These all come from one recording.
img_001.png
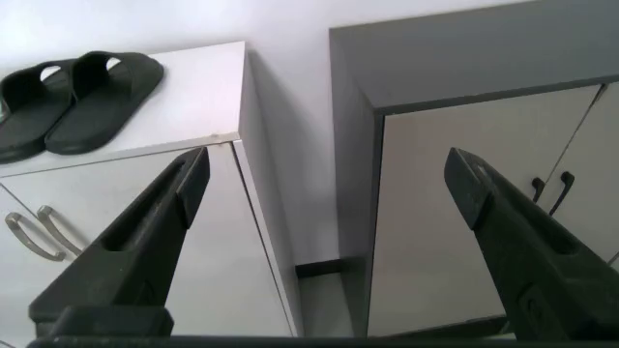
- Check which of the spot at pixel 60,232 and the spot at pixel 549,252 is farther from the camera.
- The spot at pixel 60,232
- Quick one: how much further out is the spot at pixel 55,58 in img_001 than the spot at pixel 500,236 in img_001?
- Approximately 519 mm
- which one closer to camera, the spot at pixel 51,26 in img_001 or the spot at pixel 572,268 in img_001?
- The spot at pixel 572,268 in img_001
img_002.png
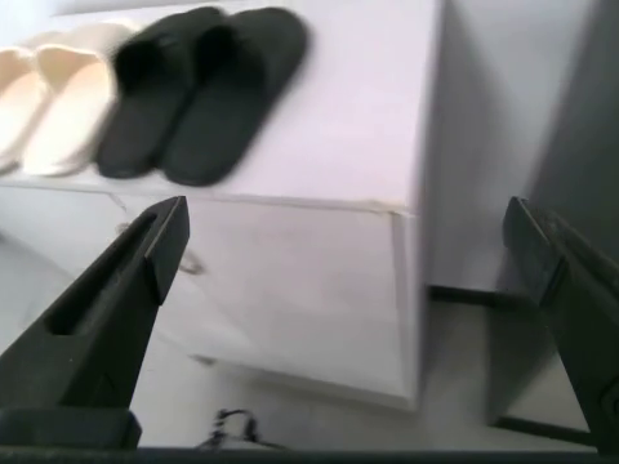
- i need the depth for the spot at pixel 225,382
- Approximately 1124 mm
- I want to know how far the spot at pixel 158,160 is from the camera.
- Approximately 409 mm
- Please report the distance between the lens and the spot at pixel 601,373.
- Approximately 82 mm
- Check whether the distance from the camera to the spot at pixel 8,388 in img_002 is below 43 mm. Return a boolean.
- False
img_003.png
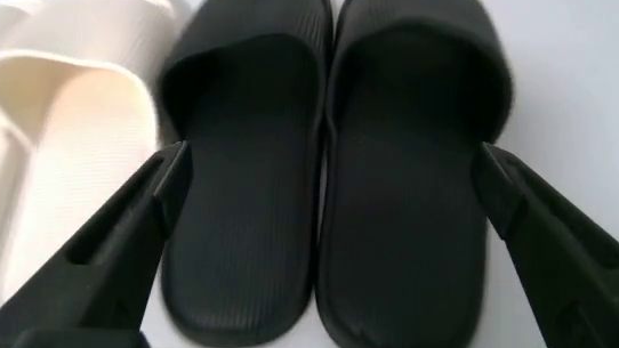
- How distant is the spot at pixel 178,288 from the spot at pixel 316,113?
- Approximately 124 mm
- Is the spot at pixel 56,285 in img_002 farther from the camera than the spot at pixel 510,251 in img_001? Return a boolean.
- True
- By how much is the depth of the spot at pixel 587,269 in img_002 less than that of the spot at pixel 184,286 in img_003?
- 106 mm
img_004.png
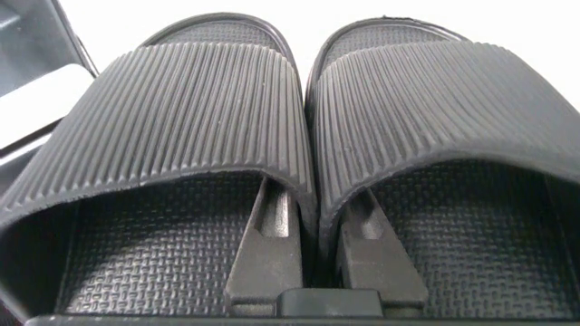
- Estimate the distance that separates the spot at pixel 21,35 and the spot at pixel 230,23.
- Approximately 340 mm
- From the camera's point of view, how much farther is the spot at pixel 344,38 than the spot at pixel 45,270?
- Approximately 59 mm
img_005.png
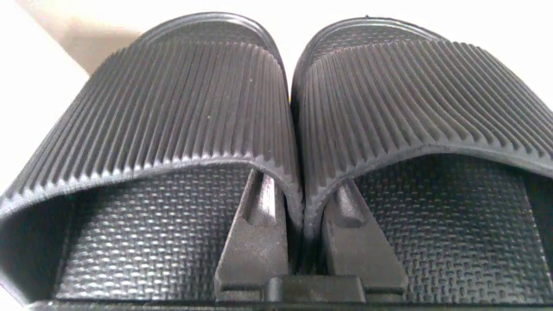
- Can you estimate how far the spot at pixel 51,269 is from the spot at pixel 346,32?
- Approximately 155 mm
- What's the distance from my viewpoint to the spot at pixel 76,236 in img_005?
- Approximately 105 mm
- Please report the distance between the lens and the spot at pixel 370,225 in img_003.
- Approximately 200 mm
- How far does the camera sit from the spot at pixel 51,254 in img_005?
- Approximately 100 mm
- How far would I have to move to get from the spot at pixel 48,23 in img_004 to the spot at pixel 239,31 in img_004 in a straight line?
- Approximately 337 mm
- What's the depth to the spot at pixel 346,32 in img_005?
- Approximately 132 mm
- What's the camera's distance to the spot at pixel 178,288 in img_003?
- Approximately 199 mm
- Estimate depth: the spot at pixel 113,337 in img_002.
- Approximately 82 mm
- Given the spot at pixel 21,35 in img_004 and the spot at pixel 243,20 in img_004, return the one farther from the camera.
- The spot at pixel 21,35 in img_004
